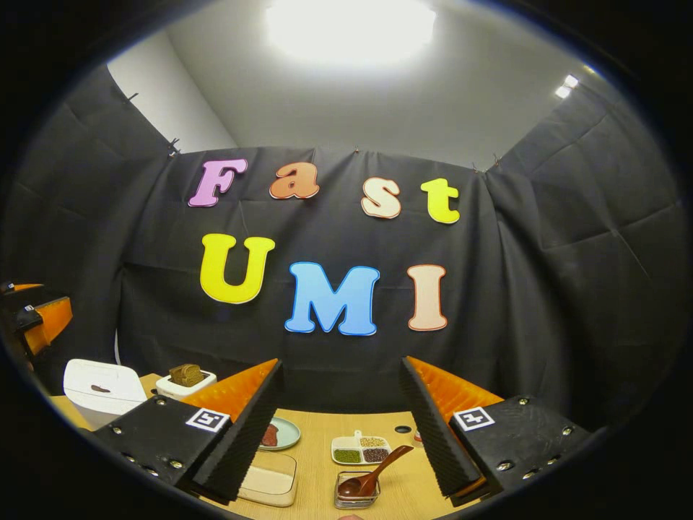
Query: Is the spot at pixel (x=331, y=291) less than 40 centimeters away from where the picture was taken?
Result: no
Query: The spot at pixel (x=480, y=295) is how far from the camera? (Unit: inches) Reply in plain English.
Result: In this image, the depth of the spot at pixel (x=480, y=295) is roughly 33 inches.
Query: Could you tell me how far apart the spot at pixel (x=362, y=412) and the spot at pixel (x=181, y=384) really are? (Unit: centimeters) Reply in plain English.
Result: The spot at pixel (x=181, y=384) lies at a distance from the spot at pixel (x=362, y=412) of about 66 centimeters.
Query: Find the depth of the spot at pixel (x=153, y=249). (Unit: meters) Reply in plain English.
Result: The distance between the lens and the spot at pixel (x=153, y=249) is 0.82 meters.
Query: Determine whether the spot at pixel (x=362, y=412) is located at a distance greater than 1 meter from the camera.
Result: no
